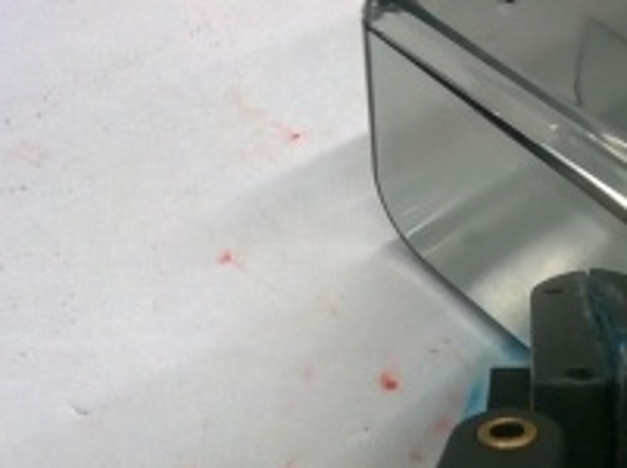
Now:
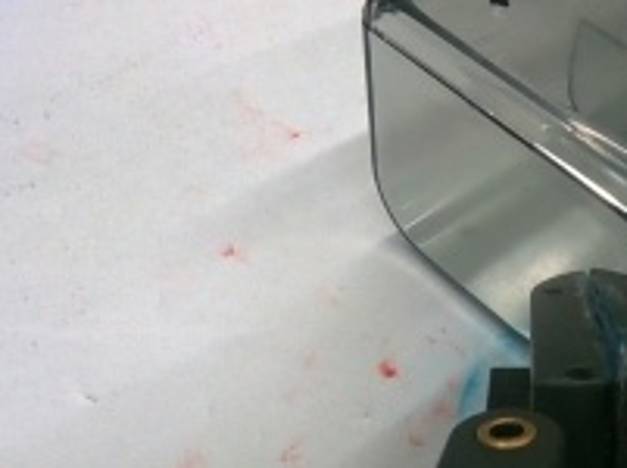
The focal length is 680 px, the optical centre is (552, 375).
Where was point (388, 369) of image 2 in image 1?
[389, 382]
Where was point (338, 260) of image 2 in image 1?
[338, 267]
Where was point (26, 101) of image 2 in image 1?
[18, 101]
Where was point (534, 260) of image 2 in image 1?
[538, 267]
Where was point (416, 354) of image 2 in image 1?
[417, 365]
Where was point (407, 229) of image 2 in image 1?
[408, 235]
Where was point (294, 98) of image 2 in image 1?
[294, 98]
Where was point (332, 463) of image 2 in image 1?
out of view
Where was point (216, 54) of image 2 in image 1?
[214, 52]
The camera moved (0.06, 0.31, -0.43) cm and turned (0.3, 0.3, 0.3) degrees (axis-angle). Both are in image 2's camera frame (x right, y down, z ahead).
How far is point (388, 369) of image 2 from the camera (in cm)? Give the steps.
Same point in image 1: (389, 382)
Lens distortion: small
Corrected for the turn = (389, 382) rotated by (-0.3, -0.3, -0.3) degrees = (385, 386)
Shift in y = 386 - 369 = 17 px
Pixels from centre = 386 - 375 = 11 px
Depth = (focal length × move down - pixels from centre × move ahead) / shift = (680 × 0.31 - 11 × (-0.43)) / 17 = (210.8 - (-4.73)) / 17 = 215.53 / 17 = 12.7 cm
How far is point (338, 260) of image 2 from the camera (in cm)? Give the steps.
Same point in image 1: (338, 267)
Lens distortion: small
Corrected for the turn = (338, 267) rotated by (-0.3, -0.3, -0.3) degrees = (334, 272)
Shift in y = 272 - 260 = 12 px
Pixels from centre = 272 - 375 = -103 px
Depth = (focal length × move down - pixels from centre × move ahead) / shift = (680 × 0.31 - (-103) × (-0.43)) / 12 = (210.8 - 44.29) / 12 = 166.51 / 12 = 13.9 cm
